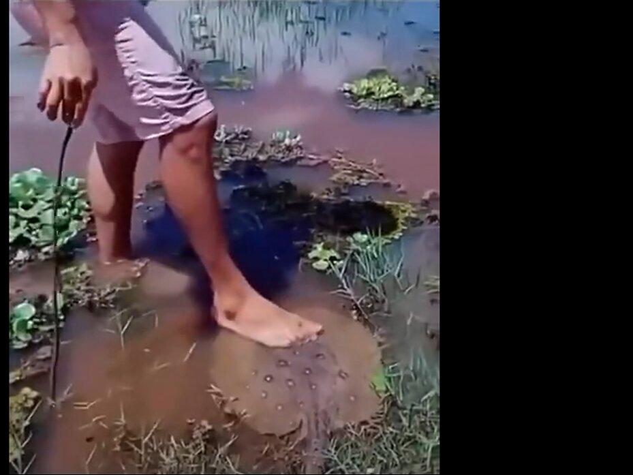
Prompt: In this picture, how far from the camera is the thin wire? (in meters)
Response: 3.37 m

